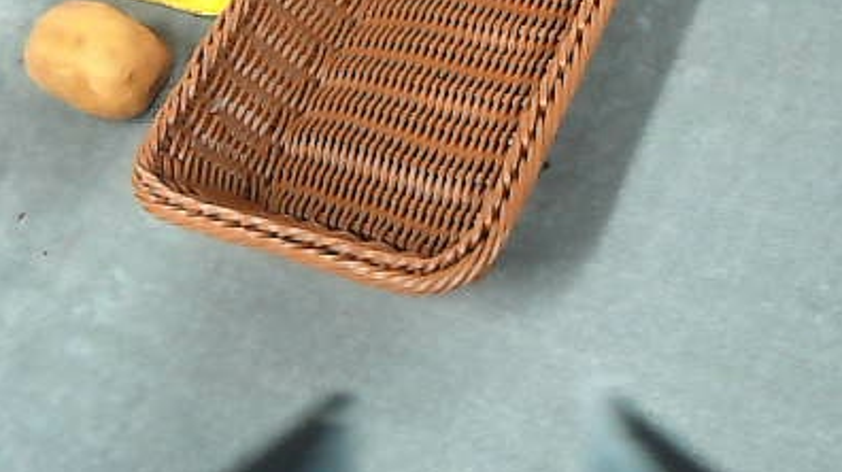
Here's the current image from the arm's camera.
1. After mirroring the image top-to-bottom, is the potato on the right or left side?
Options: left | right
left
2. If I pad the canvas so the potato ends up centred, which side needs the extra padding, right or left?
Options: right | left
left
